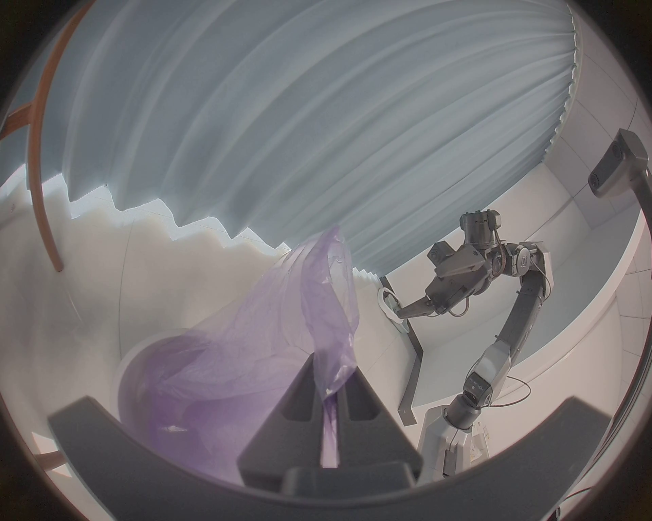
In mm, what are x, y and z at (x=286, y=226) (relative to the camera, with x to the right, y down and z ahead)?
(-177, -152, 753)

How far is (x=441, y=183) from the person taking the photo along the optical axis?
0.874 meters

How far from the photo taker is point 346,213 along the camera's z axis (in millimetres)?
828

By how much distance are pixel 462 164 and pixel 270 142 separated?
3.291ft

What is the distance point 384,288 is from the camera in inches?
72.41

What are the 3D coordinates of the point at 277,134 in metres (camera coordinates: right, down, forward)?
(-0.151, -0.389, 0.458)

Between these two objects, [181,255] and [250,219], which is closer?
[181,255]

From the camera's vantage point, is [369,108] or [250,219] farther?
[250,219]

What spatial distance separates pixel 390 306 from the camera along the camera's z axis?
1648mm

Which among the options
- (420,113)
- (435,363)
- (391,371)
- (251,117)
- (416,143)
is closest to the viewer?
(251,117)

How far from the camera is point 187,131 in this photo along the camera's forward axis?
1.063 ft

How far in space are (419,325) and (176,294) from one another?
2146 mm

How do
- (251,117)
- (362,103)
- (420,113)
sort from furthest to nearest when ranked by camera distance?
(420,113), (362,103), (251,117)

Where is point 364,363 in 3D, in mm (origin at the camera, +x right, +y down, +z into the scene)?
(226, 614, 947)

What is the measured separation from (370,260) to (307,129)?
3.913 ft

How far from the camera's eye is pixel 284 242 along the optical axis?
0.904 m

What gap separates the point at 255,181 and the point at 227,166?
0.125 m

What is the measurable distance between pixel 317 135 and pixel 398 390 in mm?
1526

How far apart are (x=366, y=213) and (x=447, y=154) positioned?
521 mm

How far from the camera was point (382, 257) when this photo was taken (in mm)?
1546

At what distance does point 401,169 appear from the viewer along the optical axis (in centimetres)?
69.2

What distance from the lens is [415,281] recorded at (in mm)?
1886

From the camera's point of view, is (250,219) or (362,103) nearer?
(362,103)
